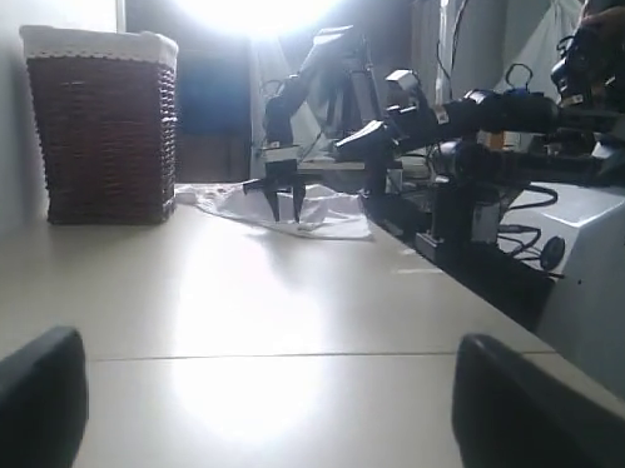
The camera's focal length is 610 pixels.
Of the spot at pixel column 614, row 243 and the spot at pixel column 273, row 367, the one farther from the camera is the spot at pixel column 614, row 243.
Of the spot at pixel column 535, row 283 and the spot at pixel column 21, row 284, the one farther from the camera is the spot at pixel column 535, row 283.
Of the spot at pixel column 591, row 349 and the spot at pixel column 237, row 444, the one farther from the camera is the spot at pixel column 591, row 349.
